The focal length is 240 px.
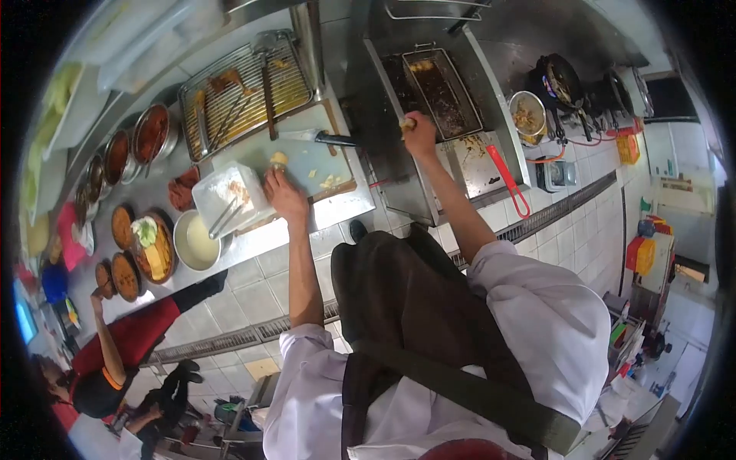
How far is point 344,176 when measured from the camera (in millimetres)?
599

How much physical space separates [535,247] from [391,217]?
1342 millimetres

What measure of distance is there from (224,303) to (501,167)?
6.159 ft

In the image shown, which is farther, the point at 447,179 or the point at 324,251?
the point at 324,251

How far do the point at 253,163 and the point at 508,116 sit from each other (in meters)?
0.797

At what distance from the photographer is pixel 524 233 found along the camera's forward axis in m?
1.715

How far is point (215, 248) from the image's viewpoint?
0.594 m

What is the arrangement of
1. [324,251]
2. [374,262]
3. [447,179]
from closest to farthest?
[447,179] → [374,262] → [324,251]

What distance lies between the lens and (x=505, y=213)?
1649 millimetres

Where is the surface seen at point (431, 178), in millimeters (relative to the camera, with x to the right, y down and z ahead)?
(122, -126, 474)

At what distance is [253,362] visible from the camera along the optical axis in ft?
5.287

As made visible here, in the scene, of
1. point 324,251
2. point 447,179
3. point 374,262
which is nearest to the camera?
point 447,179

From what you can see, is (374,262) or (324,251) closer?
(374,262)

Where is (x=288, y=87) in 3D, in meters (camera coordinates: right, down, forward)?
(-0.235, -0.421, 0.524)

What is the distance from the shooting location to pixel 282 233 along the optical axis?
697 millimetres

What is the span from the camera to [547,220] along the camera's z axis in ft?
5.701

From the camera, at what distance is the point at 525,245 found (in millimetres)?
1702

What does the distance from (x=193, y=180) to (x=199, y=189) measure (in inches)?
6.54

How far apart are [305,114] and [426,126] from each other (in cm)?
32.2

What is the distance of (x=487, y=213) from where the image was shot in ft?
5.249

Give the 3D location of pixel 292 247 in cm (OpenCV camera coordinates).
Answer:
(-18.5, 1.9, 51.5)

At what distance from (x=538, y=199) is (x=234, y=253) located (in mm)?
2147
